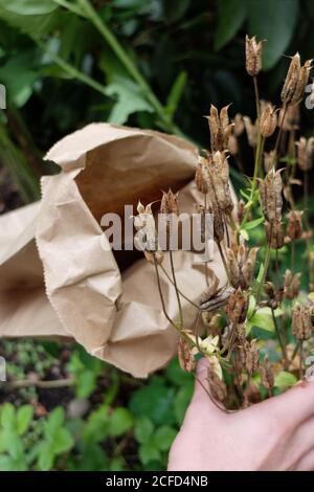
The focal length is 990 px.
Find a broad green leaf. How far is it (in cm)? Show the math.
Location: (126, 99)
Opposite edges: (117, 76), (131, 113)
Apparent size = √((131 − 117)² + (113 − 76)²) = 40 px
True size ≈ 2.6 cm
Depth = focal length × true size / apparent size = 990 × 2.6 / 40 = 64.3 cm
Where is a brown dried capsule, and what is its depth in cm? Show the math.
Location: (271, 196)
Opposite edges: (272, 169), (272, 221)
Apparent size = 221 − 169 = 52 px
True size ≈ 2.2 cm
Depth = focal length × true size / apparent size = 990 × 2.2 / 52 = 41.9 cm
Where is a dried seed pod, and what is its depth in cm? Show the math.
Location: (218, 182)
Opposite edges: (215, 152), (220, 214)
Apparent size = √((220 − 215)² + (214 − 152)²) = 62 px
True size ≈ 2.6 cm
Depth = focal length × true size / apparent size = 990 × 2.6 / 62 = 41.5 cm
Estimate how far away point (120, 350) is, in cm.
49.1
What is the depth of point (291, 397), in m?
0.473
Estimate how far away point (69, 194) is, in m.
0.474
